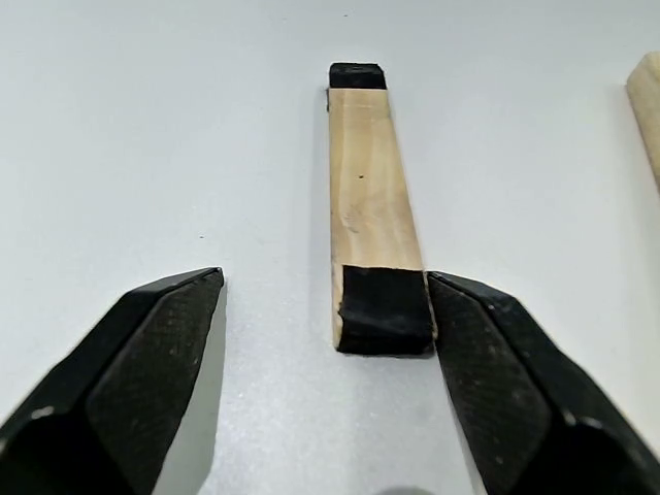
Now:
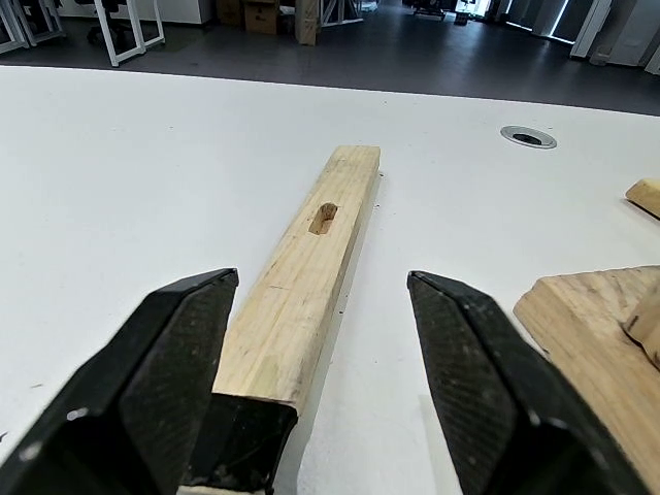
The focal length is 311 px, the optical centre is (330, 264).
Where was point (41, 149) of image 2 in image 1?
[178, 41]
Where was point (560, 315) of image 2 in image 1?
out of view
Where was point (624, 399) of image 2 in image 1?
out of view
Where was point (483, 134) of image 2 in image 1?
out of view
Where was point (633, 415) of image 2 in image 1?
out of view
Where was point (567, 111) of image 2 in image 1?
out of view
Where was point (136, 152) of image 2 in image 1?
[312, 49]
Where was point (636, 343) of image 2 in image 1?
out of view
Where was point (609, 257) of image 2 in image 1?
out of view
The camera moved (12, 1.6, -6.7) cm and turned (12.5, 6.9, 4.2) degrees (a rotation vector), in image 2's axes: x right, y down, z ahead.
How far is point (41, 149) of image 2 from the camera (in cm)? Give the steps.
Match in image 1: (178, 41)
Lens distortion: small
With the camera's turn undone = (178, 41) rotated by (-12.5, -6.9, -4.2) degrees = (137, 132)
Parallax in x = 137 − 41 = 96 px
Pixels from centre = 137 − 330 = -193 px
Depth = (focal length × move right − pixels from centre × move ahead) ÷ parallax = (311 × 12 − (-193) × (-6.7)) ÷ 96 = (3732 − 1293.1) ÷ 96 = 2438.9 ÷ 96 = 25.4 cm
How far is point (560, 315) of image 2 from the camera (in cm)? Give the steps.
Match in image 1: out of view, so can't triangulate
Estimated depth ≈ 13.6 cm
